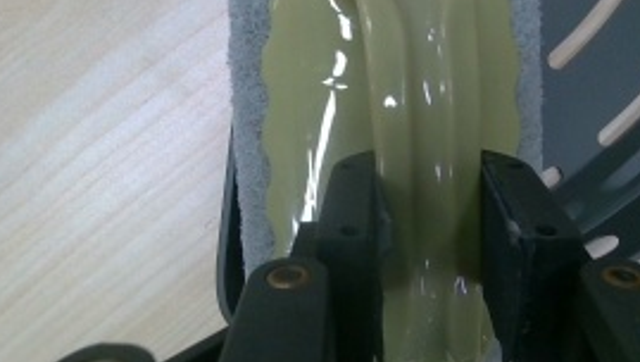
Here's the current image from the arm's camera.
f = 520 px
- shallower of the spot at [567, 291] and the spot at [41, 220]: the spot at [567, 291]
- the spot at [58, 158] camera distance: 22.0 cm
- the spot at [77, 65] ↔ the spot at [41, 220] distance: 6.6 cm
